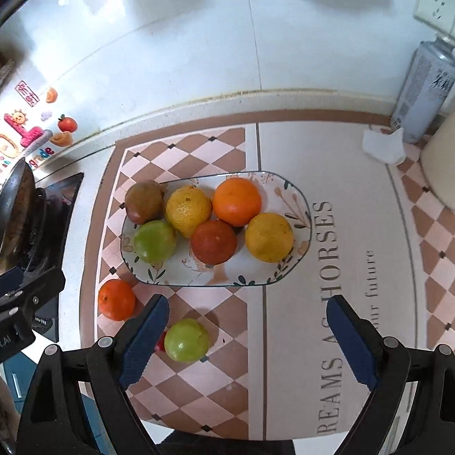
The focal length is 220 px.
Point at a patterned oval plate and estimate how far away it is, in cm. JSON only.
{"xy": [282, 198], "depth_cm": 29.2}
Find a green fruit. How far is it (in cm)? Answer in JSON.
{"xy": [187, 340], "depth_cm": 22.1}
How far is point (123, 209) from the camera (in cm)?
34.4
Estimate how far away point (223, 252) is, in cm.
24.2
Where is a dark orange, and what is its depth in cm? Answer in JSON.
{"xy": [237, 201], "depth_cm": 25.5}
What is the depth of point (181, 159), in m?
0.358
